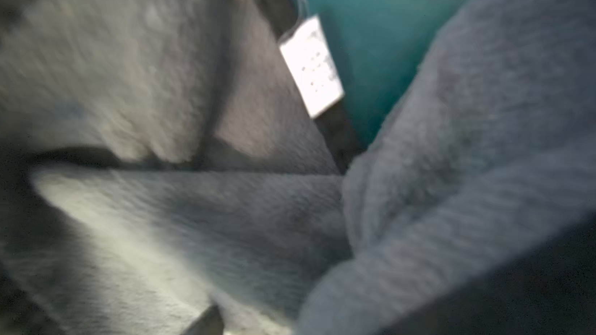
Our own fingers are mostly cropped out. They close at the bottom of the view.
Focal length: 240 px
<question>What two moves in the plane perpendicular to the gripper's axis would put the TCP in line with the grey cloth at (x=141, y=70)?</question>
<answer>left 5.0 cm, then up 8.4 cm</answer>
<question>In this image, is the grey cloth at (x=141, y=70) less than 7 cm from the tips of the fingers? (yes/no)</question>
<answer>no</answer>
